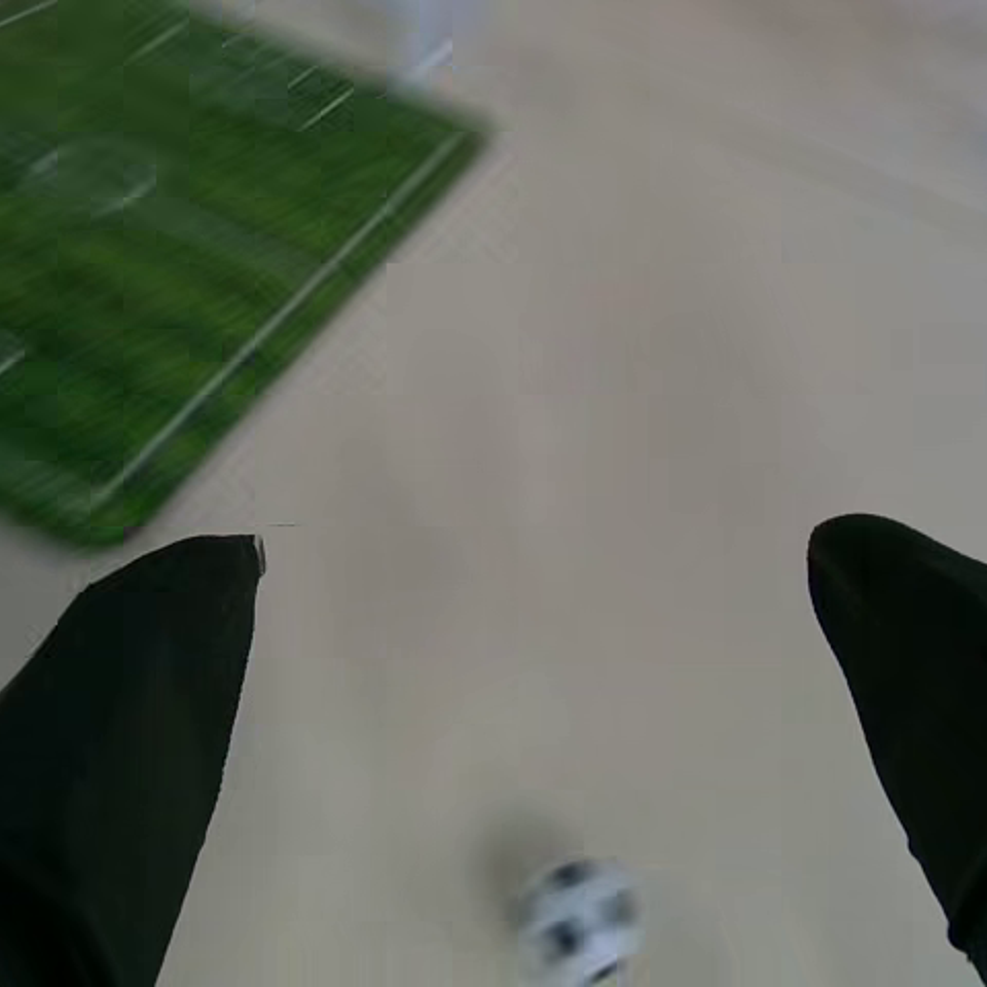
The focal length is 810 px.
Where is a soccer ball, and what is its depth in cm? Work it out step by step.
Pixel: (580, 934)
Opposite edges: (521, 939), (637, 910)
Apparent size = sqrt((637 - 521)^2 + (939 - 910)^2) = 120 px
Physical size: about 2.4 cm
Depth = focal length * physical size / apparent size = 810 * 2.4 / 120 = 16.2 cm
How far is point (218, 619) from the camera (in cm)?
8.6
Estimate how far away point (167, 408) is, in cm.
24.1
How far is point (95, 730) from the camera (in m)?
0.061
